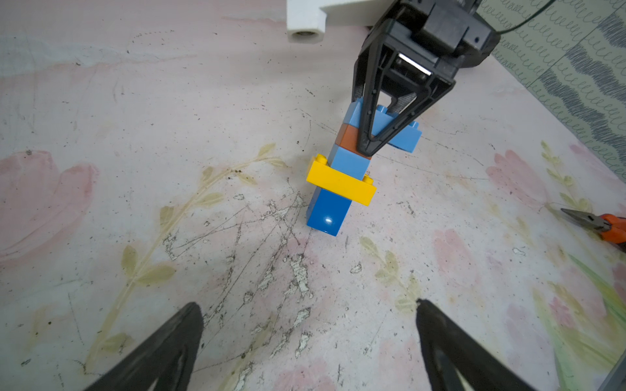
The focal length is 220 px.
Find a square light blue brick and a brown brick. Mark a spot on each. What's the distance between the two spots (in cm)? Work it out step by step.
Square light blue brick: at (346, 162), depth ≈ 20.1 cm
Brown brick: at (349, 132), depth ≈ 19.6 cm
Difference across the image ≈ 2.4 cm
Depth difference = 20.1 − 19.6 = 0.5 cm
Straight-line distance = √(difference across the image² + depth difference²) = √(2.4² + 0.5²) = 2.5 cm
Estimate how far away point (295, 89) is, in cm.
33.7
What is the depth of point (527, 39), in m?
0.543
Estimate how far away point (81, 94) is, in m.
0.256
